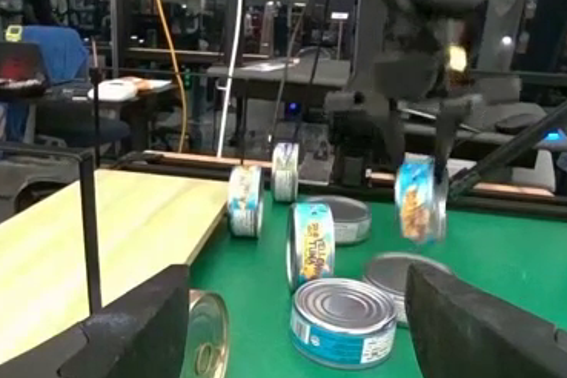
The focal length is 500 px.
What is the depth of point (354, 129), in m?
0.727
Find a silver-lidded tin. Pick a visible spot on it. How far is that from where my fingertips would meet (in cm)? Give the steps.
Where the fingertips would meet: at (299, 286), depth ≈ 11.0 cm
Silver-lidded tin: at (343, 312), depth ≈ 37.9 cm
Ahead = object depth − fingertip depth = 37.9 − 11.0 = 26.9 cm
Right of the fingertips ≈ 5.8 cm
Down from the fingertips ≈ 6.7 cm
Straight-line distance = √(ahead² + right² + down²) = √(26.9² + 5.8² + 6.7²) = 28.3 cm
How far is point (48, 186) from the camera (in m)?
0.657
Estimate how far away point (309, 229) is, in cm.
43.4
